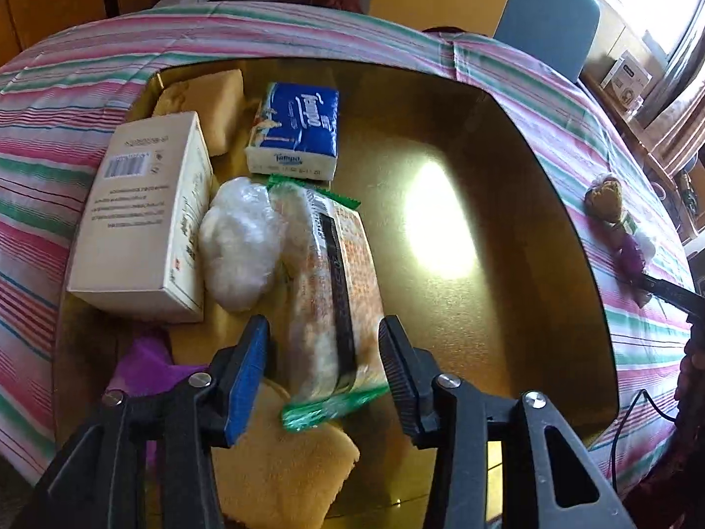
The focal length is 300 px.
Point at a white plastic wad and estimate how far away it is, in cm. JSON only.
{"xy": [241, 242], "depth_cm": 12.9}
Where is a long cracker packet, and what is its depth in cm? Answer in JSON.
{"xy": [330, 291], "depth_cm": 11.9}
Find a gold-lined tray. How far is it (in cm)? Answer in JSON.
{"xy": [478, 154], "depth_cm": 23.8}
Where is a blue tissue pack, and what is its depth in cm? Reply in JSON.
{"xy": [298, 128], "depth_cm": 17.3}
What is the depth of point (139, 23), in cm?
30.9
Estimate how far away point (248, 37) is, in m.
0.295
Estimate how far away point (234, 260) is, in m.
0.129
